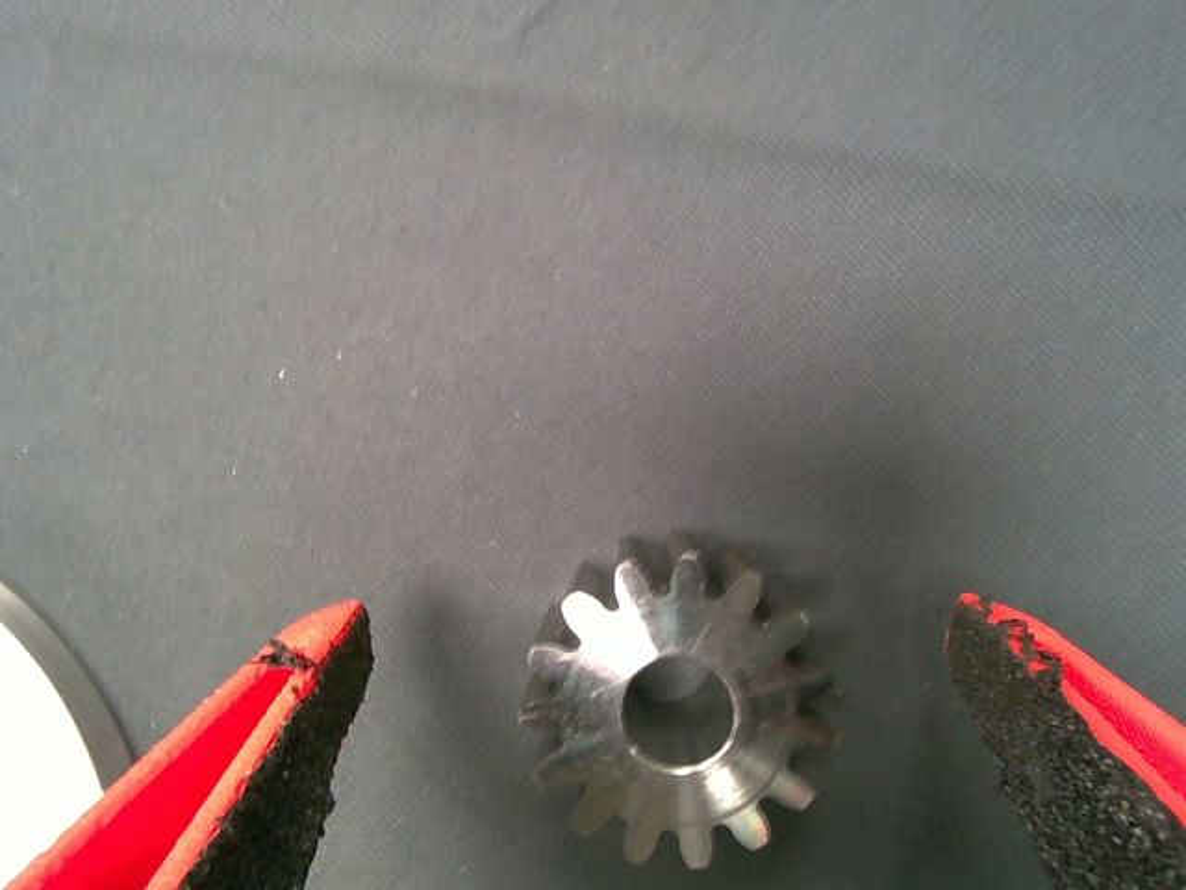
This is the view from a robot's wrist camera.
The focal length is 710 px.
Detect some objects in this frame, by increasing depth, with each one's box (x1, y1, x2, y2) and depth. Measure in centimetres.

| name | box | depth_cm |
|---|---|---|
| silver metal gear | [521, 543, 826, 870] | 11.1 |
| white round object | [0, 584, 130, 886] | 11.4 |

